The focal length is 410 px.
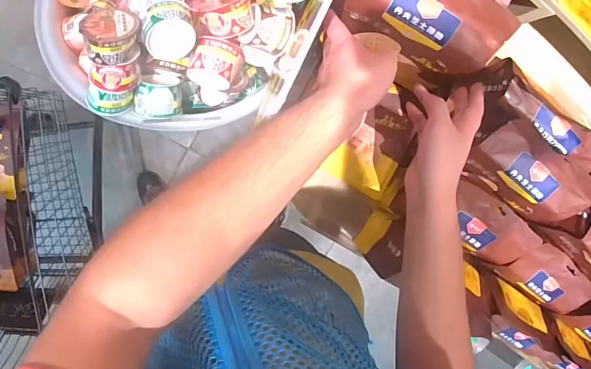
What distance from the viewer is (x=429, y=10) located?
410 mm

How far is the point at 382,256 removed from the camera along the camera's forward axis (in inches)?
24.01

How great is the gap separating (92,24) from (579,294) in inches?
35.11

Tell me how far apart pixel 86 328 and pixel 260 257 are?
12.56 inches

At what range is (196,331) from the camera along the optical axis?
296mm

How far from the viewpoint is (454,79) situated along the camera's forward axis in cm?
59.2

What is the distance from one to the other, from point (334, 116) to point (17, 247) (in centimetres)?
92.0

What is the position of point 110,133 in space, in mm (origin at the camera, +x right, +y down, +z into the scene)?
(-702, -223, 1471)

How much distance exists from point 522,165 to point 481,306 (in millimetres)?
206

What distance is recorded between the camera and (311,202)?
69.4cm

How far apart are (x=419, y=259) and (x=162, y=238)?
0.840ft

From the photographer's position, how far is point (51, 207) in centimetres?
92.1

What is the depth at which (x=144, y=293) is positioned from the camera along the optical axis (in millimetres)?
238

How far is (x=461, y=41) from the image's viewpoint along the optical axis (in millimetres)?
419

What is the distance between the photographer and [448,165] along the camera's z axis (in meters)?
0.382

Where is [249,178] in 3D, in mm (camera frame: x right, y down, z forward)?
(-32, -4, 286)

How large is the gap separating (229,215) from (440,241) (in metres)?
0.219

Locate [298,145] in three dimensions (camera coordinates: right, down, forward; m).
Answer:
(0.003, -0.029, 0.305)
